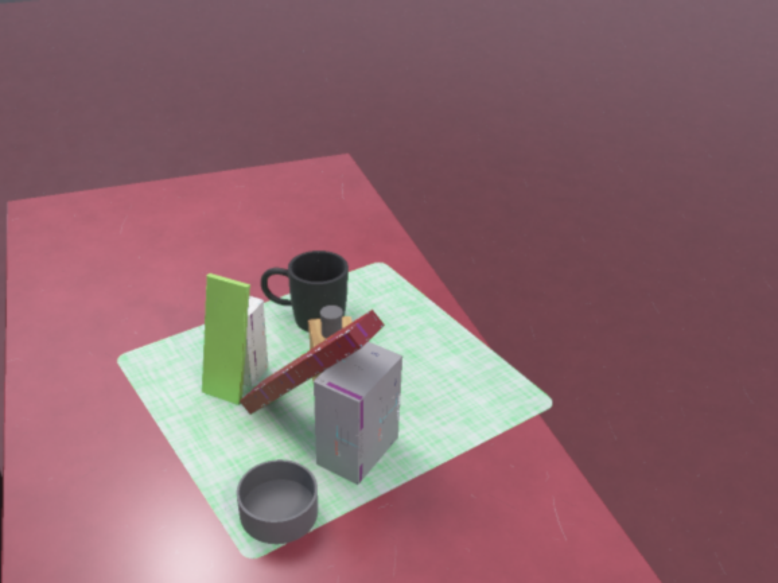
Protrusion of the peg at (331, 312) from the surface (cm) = 3.1
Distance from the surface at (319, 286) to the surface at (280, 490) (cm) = 28.6
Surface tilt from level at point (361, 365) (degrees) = 0
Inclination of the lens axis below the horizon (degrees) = 35
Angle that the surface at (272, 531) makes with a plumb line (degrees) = 1
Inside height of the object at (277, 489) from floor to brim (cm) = 2.9
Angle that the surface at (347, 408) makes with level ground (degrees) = 90
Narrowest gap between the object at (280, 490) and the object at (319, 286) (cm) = 25.7
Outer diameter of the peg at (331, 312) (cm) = 2.6
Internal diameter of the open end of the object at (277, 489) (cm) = 7.8
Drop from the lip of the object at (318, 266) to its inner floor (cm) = 8.3
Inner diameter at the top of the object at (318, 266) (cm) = 7.1
